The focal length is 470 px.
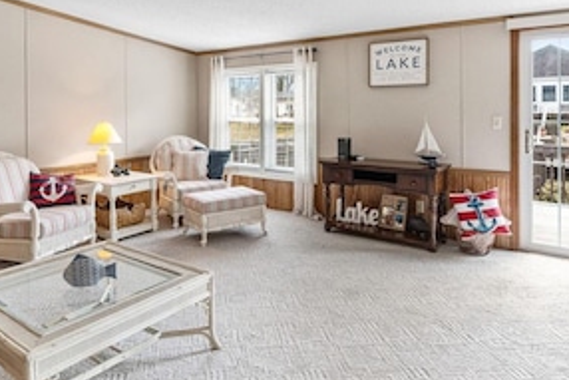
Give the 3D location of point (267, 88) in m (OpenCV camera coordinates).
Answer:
(-0.22, -1.30, 5.67)

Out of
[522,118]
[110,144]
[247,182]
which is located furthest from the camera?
[247,182]

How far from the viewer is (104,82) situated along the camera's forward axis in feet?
16.5

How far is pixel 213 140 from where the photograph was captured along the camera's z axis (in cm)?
597

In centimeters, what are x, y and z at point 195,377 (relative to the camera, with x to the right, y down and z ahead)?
(-43, 85, 237)

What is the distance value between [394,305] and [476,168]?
1.87 m

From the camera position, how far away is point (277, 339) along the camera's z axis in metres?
2.75

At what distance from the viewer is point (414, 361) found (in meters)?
2.56

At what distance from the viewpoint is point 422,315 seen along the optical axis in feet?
10.1

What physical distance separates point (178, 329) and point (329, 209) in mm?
2421

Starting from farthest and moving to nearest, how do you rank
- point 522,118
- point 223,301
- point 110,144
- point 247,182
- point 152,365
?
point 247,182 > point 110,144 > point 522,118 > point 223,301 > point 152,365

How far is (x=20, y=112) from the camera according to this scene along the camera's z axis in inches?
171

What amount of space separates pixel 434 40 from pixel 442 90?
49 centimetres

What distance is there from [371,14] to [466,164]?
5.40 ft

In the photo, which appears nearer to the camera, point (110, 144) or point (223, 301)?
point (223, 301)

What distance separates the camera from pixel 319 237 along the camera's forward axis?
4726mm

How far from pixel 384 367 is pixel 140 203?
3566 millimetres

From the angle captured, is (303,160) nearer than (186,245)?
No

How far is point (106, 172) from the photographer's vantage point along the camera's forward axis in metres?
4.62

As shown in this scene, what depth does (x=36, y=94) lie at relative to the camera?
14.6 ft

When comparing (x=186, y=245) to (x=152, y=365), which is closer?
(x=152, y=365)

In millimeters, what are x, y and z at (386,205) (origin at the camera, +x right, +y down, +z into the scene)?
(997, 104, 4801)

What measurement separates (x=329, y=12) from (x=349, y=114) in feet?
4.25
